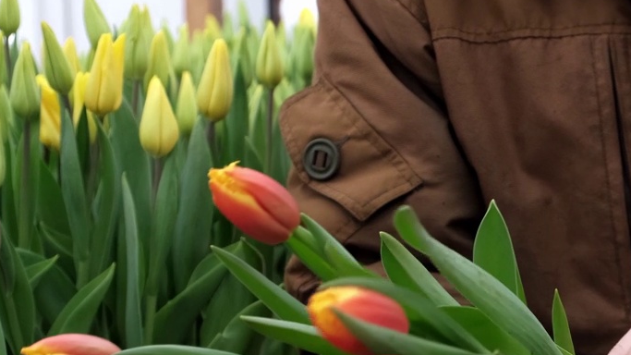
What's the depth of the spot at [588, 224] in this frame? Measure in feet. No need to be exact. About 5 ft.
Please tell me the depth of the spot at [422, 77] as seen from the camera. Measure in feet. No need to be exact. The spot at [422, 77] sits about 5 ft away.
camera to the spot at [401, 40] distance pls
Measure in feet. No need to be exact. Around 5 ft.
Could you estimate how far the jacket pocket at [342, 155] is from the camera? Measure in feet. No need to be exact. The camera is 5 ft from the jacket pocket at [342, 155].
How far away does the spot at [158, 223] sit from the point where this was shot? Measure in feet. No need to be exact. Approximately 5 ft.
